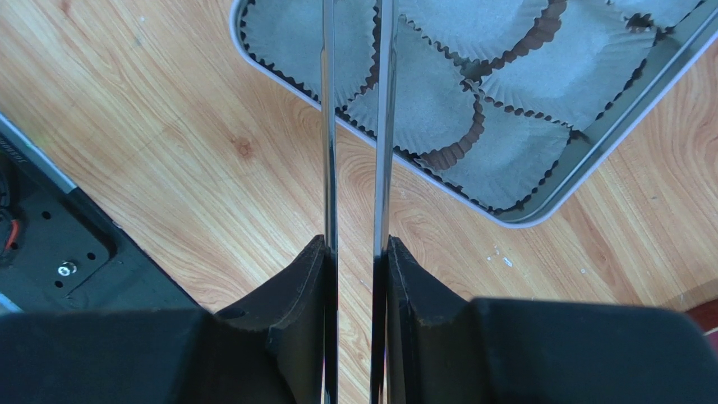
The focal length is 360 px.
Please identify which of the spot at [709, 193] and the spot at [615, 17] is nearest the camera. Answer: spot at [615, 17]
Please identify which of the spot at [691, 195] and the spot at [508, 85] is nearest the camera. Answer: spot at [508, 85]
Please compute the straight-line distance between the spot at [508, 85] and the spot at [268, 208]. Use millimetres. Answer: 168
how far between the spot at [615, 17] and the spot at [86, 119]
Use millimetres. Answer: 314
dist the spot at [691, 195] to the spot at [709, 193] in millimetres? Answer: 11
What's the distance to the spot at [61, 104] from the camera position in millimetres? Answer: 236
